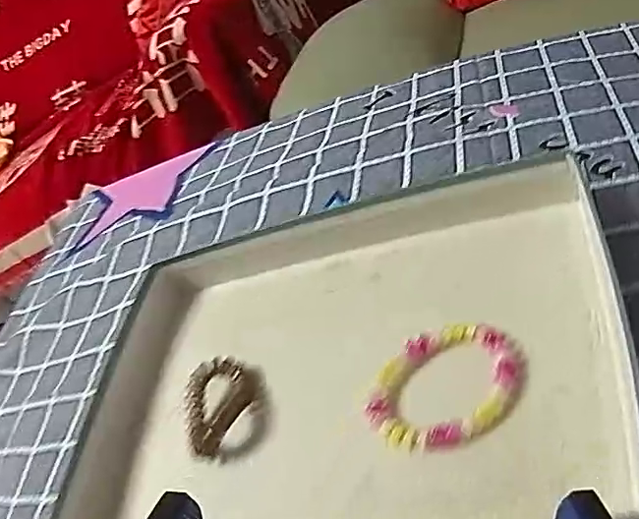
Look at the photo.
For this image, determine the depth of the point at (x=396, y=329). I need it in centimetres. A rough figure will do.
32 centimetres, roughly.
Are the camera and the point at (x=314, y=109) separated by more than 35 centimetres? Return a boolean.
True
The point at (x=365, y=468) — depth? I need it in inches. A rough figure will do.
That's 10 inches.
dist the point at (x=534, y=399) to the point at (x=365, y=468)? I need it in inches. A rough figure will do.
About 3 inches.
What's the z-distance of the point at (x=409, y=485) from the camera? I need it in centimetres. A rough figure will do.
24 centimetres, roughly.
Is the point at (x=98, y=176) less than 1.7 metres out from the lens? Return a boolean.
True
